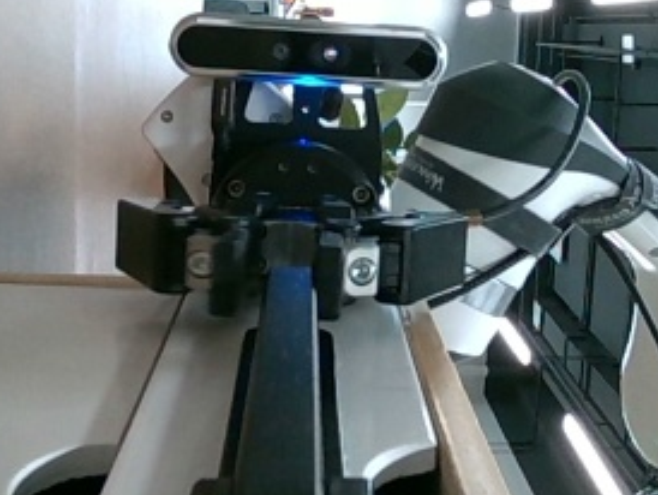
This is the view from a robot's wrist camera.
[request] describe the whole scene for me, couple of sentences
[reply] A robot arm with a black two-finger gripper and a camera mounted on it is closed around a dark vertical bar in front of a pale panel with wood-coloured edging. The white arm, wrapped with black straps and a cable, extends to the right. Behind it are a plain light wall, some green leaves and a dark ceiling with strip lights.
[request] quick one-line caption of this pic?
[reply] A robot arm's black gripper, with a camera mounted on it, holds a dark bar against a pale panel in an indoor space with strip lights.
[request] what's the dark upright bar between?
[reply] the gripper's two black fingers
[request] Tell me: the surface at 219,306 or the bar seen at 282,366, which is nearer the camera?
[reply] The bar seen at 282,366
